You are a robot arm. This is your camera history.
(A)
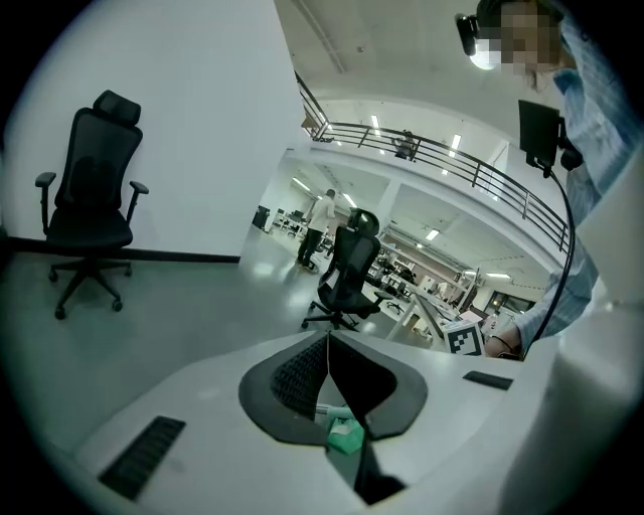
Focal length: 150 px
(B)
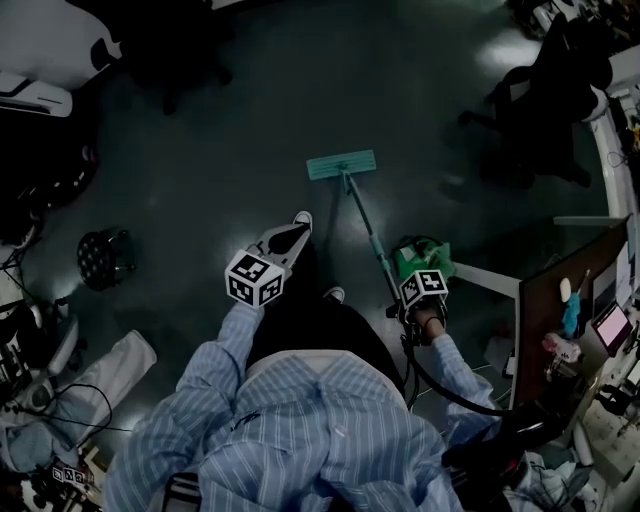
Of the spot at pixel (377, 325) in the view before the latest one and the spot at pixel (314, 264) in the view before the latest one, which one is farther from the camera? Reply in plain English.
the spot at pixel (314, 264) in the view before the latest one

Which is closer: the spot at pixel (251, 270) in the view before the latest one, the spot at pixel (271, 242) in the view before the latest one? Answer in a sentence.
The spot at pixel (251, 270) in the view before the latest one is nearer the lens.

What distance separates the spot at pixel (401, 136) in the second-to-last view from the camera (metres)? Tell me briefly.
2.92 metres.

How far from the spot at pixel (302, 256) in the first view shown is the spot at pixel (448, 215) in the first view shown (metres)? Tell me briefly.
3.53 metres

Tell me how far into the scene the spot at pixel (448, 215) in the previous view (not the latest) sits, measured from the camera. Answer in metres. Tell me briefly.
Maybe 2.87 metres.

